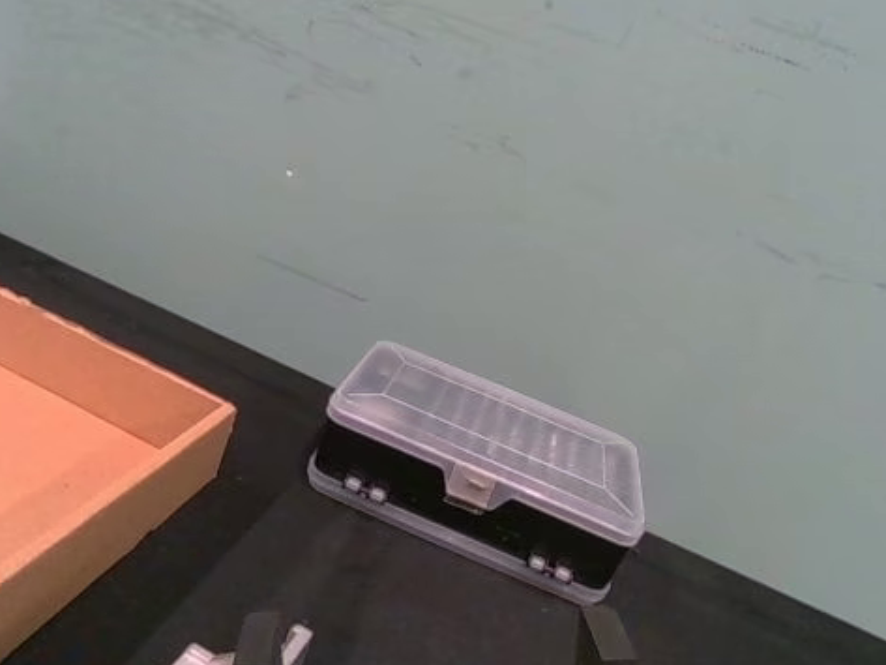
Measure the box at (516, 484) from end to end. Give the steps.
Actual size: about 15.3 cm
Edge pixels: (327, 404), (639, 537)
Size in the image = sqrt((639 - 327)^2 + (537 - 404)^2) = 339 px
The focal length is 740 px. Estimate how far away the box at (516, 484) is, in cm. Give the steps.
Depth = focal length * actual size / size in the image = 740 * 15.3 / 339 = 33.4 cm
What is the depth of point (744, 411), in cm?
64.7
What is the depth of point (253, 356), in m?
0.46
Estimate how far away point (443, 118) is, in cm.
64.6
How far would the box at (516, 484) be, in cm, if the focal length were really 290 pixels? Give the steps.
Depth = focal length * actual size / size in the image = 290 * 15.3 / 339 = 13.1 cm
